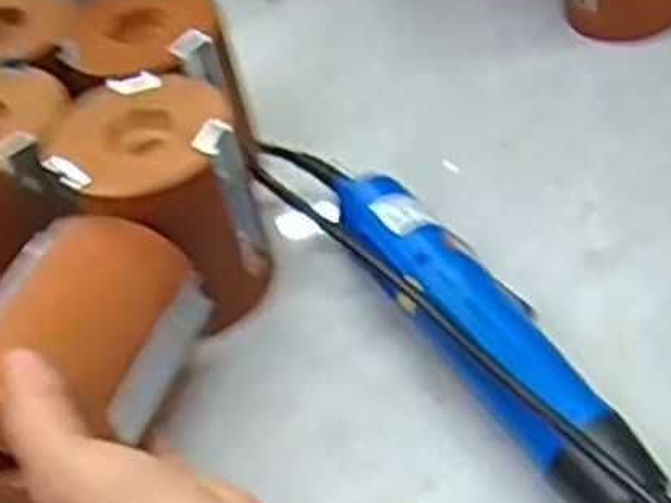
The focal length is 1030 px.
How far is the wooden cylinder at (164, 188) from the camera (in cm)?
47.6
